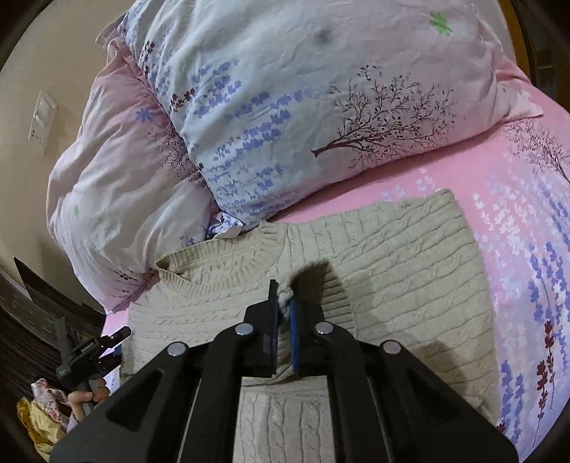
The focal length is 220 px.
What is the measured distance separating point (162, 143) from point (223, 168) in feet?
0.33

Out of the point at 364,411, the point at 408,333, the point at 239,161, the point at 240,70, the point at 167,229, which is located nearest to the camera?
the point at 364,411

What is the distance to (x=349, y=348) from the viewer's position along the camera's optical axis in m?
0.07

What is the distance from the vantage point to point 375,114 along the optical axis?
144 millimetres

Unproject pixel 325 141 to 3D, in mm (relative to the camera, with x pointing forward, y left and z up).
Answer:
(169, -35, 76)

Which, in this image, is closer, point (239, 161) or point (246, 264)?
point (239, 161)

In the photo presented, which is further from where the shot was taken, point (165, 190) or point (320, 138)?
point (165, 190)

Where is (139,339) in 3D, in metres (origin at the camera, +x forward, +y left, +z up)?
(0.270, 0.233, -0.171)

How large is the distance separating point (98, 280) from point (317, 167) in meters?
0.46

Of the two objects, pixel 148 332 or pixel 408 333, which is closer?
pixel 408 333

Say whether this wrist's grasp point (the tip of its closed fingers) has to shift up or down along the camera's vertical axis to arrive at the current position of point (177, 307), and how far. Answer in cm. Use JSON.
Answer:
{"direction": "down", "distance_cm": 6.3}

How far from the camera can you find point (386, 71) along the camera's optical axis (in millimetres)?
117

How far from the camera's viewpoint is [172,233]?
268 mm

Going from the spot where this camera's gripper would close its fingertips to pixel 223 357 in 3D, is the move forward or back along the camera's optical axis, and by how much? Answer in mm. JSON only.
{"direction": "back", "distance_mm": 68}

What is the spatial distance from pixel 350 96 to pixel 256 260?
0.584 ft

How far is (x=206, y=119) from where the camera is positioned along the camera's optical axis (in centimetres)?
18.0

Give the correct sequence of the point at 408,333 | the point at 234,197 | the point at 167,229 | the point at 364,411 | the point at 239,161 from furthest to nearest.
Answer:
1. the point at 167,229
2. the point at 234,197
3. the point at 239,161
4. the point at 408,333
5. the point at 364,411

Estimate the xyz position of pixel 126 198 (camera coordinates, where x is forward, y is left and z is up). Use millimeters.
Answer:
(232, 205, 46)

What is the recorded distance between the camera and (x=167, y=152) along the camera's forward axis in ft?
0.77

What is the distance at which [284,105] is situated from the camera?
0.15m

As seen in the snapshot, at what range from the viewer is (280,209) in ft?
0.78

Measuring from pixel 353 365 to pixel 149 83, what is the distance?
0.33 meters

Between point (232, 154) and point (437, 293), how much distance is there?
0.20 m

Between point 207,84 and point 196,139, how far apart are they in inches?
2.38

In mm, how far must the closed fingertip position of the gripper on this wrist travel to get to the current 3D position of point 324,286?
45

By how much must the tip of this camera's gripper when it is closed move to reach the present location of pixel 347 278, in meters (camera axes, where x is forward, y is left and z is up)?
(0.026, -0.046, 0.004)

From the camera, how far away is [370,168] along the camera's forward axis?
0.21 meters
